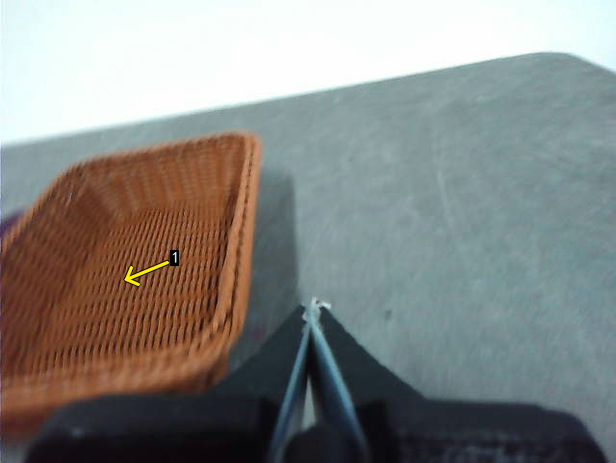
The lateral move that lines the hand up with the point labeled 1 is 15 cm to the left.
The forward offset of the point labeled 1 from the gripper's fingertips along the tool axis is 21 cm.
